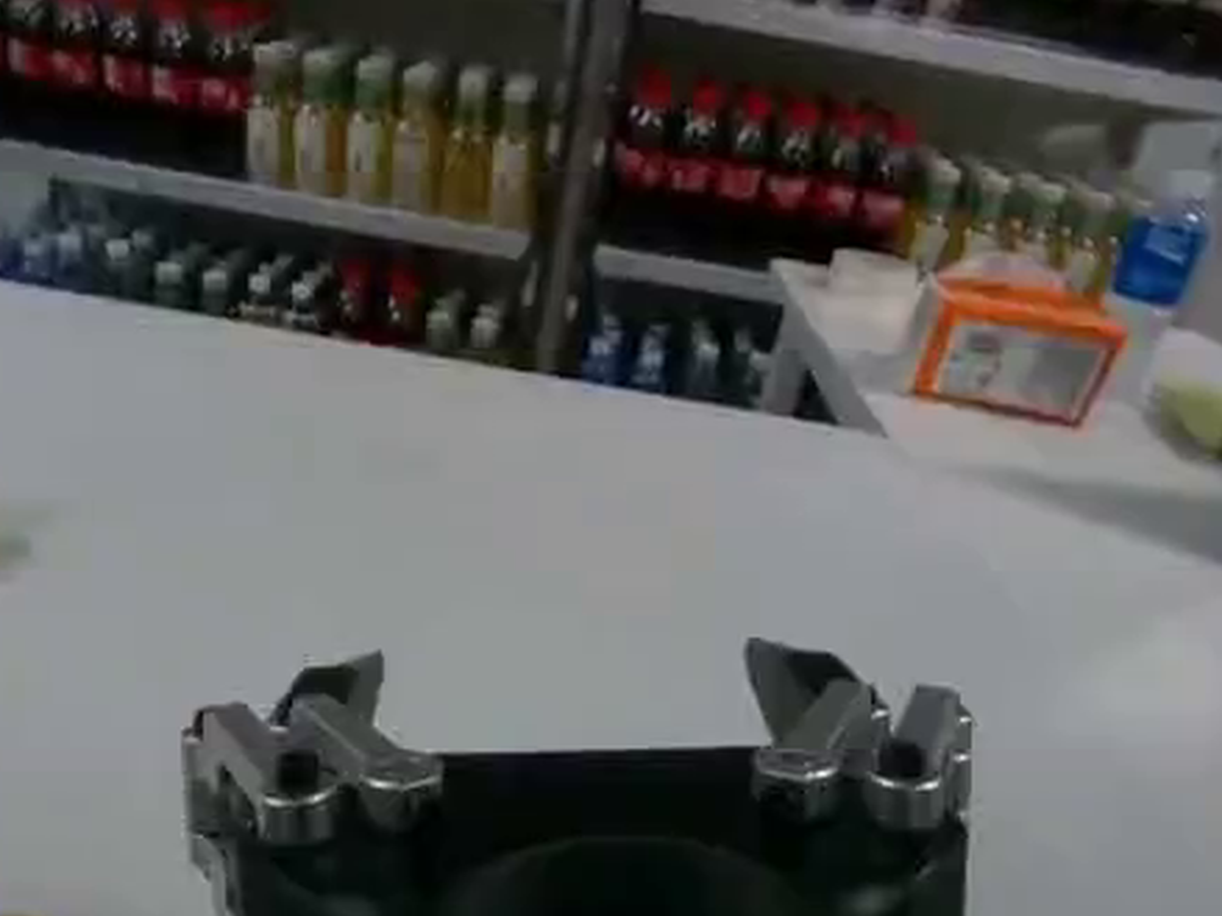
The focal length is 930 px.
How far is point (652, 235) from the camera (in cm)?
137.0
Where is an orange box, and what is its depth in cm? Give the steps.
Position in the image: (1022, 346)
Edges: (914, 328), (1108, 367)
Size in the image = √((1108 − 914)² + (367 − 328)²) = 198 px
Real size ≈ 15.4 cm
Distance = focal length × real size ÷ size in the image = 930 × 15.4 ÷ 198 = 72.3 cm
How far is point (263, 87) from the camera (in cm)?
131.9
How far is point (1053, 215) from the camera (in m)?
1.319
